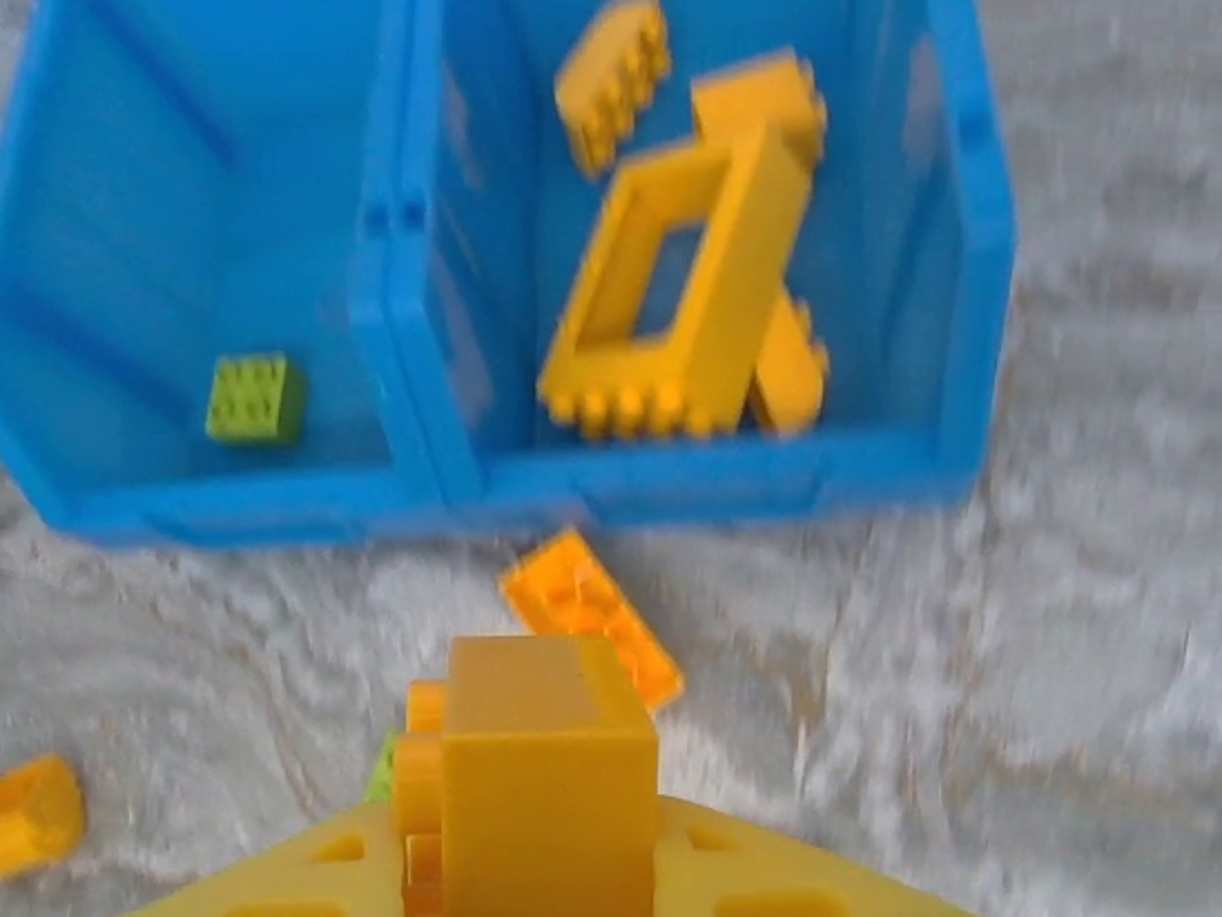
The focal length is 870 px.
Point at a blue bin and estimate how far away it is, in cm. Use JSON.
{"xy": [212, 188], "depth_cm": 40.1}
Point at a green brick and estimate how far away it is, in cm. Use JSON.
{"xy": [257, 393], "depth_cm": 34.6}
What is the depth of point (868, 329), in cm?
30.8
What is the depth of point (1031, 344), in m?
0.29
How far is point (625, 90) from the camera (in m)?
0.34
